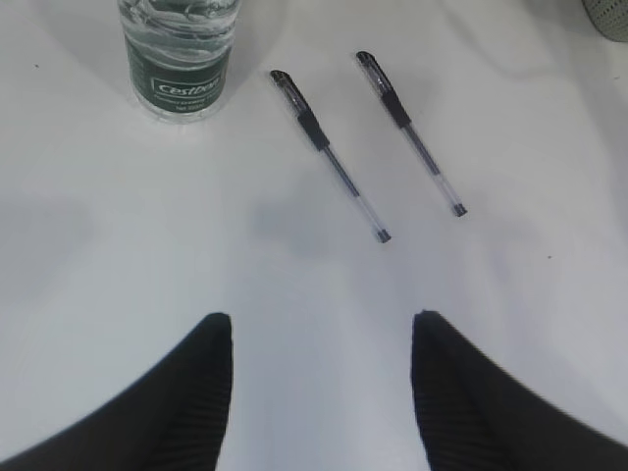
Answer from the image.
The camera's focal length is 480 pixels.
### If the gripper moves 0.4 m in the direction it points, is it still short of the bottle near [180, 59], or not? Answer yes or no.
no

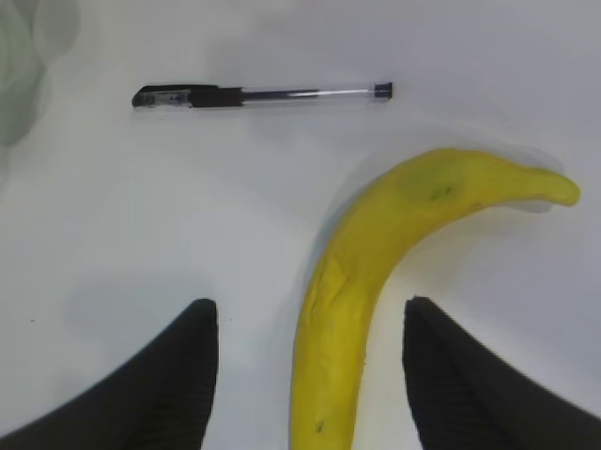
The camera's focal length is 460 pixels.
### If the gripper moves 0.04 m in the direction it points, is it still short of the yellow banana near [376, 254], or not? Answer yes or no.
yes

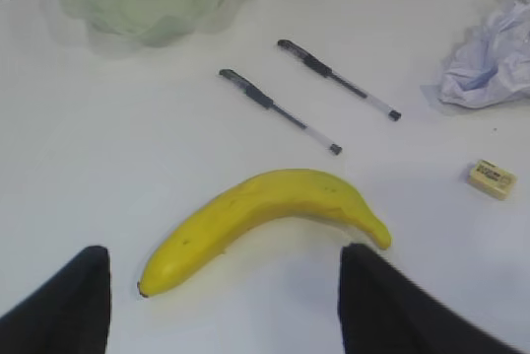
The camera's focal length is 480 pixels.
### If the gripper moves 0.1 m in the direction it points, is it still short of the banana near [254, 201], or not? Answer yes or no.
yes

